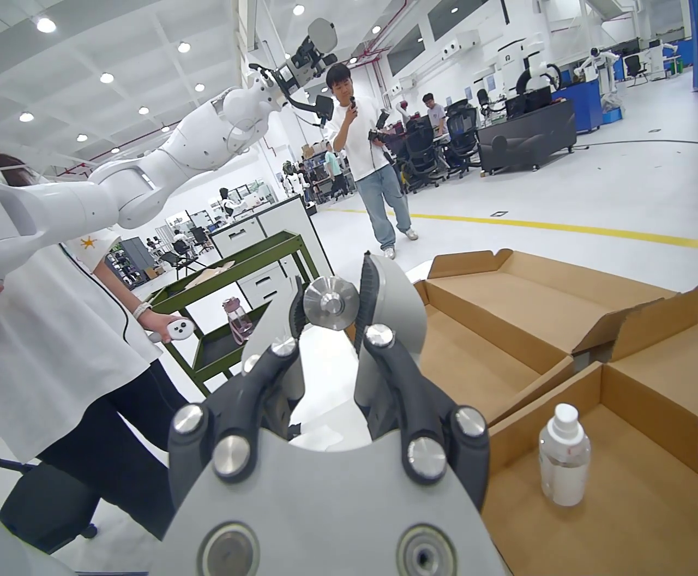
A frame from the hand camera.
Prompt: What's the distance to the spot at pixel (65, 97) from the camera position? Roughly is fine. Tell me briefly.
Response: Approximately 381 cm.

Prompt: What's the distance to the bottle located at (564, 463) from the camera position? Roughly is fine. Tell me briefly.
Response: Approximately 20 cm.

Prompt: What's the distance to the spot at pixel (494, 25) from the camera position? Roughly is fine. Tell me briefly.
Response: Approximately 418 cm.

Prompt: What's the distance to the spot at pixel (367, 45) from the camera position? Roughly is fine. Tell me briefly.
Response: Approximately 565 cm.

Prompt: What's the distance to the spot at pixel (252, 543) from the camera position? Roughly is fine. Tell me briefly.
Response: Approximately 4 cm.

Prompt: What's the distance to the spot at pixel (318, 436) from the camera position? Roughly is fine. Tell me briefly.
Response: Approximately 34 cm.

